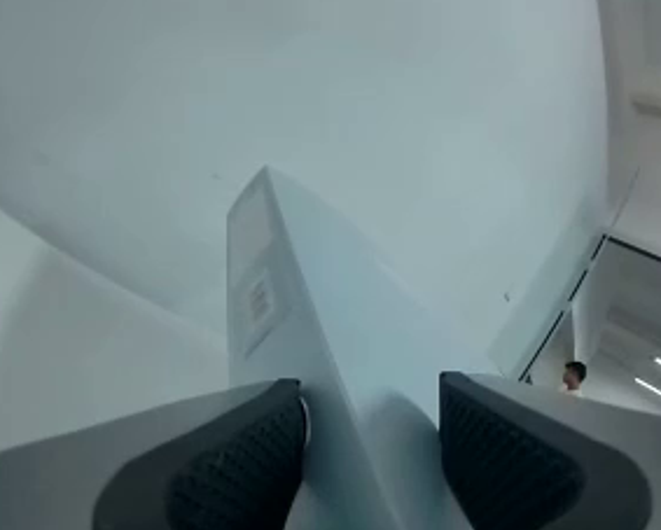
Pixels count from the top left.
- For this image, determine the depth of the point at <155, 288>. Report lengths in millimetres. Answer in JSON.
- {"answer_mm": 536}
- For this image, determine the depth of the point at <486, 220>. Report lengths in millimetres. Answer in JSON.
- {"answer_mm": 992}
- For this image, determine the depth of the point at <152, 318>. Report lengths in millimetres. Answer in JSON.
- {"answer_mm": 550}
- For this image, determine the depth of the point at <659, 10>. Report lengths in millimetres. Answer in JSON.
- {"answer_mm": 1129}
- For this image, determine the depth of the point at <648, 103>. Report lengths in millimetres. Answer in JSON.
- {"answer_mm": 1644}
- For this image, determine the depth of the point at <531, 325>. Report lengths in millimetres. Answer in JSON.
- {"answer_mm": 1734}
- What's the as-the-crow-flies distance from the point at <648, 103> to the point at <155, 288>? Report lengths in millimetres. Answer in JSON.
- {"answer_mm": 2842}
